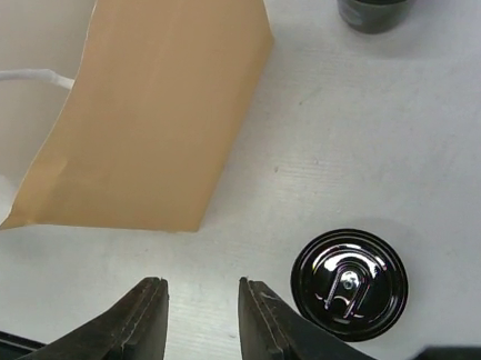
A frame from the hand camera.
> From the camera's view, to sweep the black lid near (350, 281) away from the gripper, do you sweep to the left?
No.
> If this photo were rotated a quarter turn clockwise, which part would the black lid end up in, top or bottom?
Bottom.
> Which half of the photo, left or right, would you crop off to get rid of the part of the paper bag near (124, 150)?
Left.
